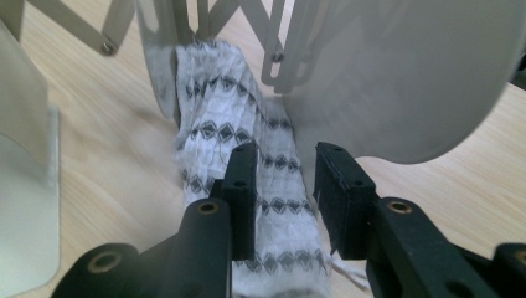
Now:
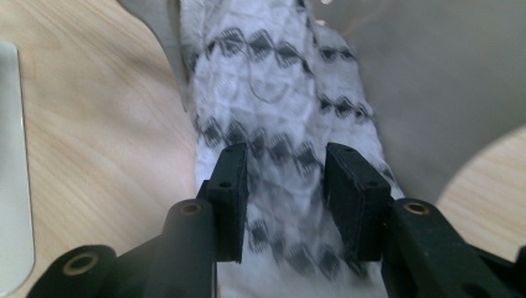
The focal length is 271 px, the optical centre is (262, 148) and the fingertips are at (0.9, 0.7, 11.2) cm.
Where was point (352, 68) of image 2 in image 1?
[288, 134]
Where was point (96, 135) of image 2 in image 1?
[107, 179]
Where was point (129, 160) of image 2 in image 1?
[130, 200]
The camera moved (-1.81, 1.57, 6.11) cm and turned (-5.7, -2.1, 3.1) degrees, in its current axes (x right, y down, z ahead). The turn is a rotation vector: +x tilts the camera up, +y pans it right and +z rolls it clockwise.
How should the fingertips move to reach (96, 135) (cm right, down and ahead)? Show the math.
In image 1: (107, 179)
Lens distortion: small
Corrected for the turn = (107, 179) rotated by (5.7, 2.1, -3.1) degrees = (122, 159)
Parallax in x = 122 - 96 = 26 px
Pixels from centre = 122 - 262 = -140 px
Depth = (focal length * move right - pixels from centre * move ahead) / parallax = (271 * (-1.81) - (-140) * 6.11) / 26 = (-490.51 - (-855.4)) / 26 = 364.89 / 26 = 14.0 cm
Right of the camera = (x - centre x) * depth / focal length = (96 - 262) * 14.0 / 271 = -8.6 cm
Down from the camera = (y - centre y) * depth / focal length = (135 - 148) * 14.0 / 271 = -0.7 cm
From the fingertips = (right, down, depth) - fingertips = (-8.6, -0.7, 14.0) - (0.9, 0.7, 11.2) = (-9.5, -1.4, 2.8) cm
Between the fingers? no
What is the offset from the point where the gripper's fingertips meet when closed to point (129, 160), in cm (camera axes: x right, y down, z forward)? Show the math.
In image 1: (130, 200)
Lens distortion: small
Corrected for the turn = (130, 200) rotated by (5.7, 2.1, -3.1) degrees = (146, 178)
Parallax in y = 178 - 160 = 18 px
Pixels from centre = 178 - 148 = 30 px
Depth = (focal length * move down - pixels from centre * move ahead) / parallax = (271 * 1.57 - 30 * 6.11) / 18 = (425.47 - 183.3) / 18 = 242.17 / 18 = 13.5 cm
Right of the camera = (x - centre x) * depth / focal length = (129 - 262) * 13.5 / 271 = -6.6 cm
Down from the camera = (y - centre y) * depth / focal length = (160 - 148) * 13.5 / 271 = 0.6 cm
From the fingertips = (right, down, depth) - fingertips = (-6.6, 0.6, 13.5) - (0.9, 0.7, 11.2) = (-7.5, -0.1, 2.3) cm
Between the fingers? no
